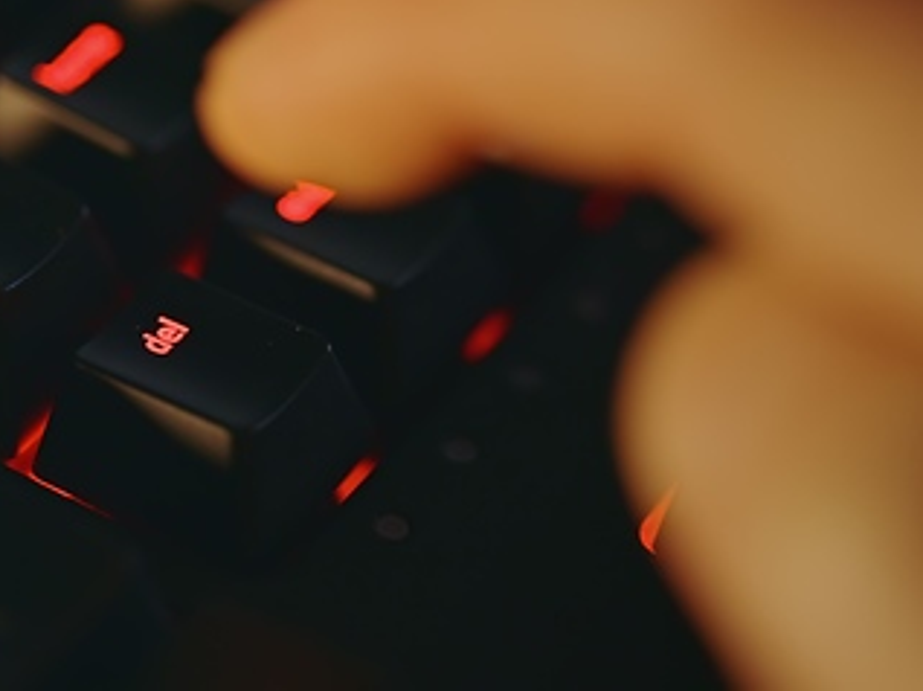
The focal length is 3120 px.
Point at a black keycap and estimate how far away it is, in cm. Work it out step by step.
Position in the image: (204, 422)
Endpoints: (56, 407), (370, 439)
Apparent span = √((370 − 56)² + (439 − 407)²) = 316 px
Actual span ≈ 1.9 cm
Depth = focal length × actual span / apparent span = 3120 × 1.9 / 316 = 18.8 cm
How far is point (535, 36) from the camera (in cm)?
19.5
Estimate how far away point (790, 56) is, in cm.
18.8
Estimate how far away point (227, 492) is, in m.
0.186
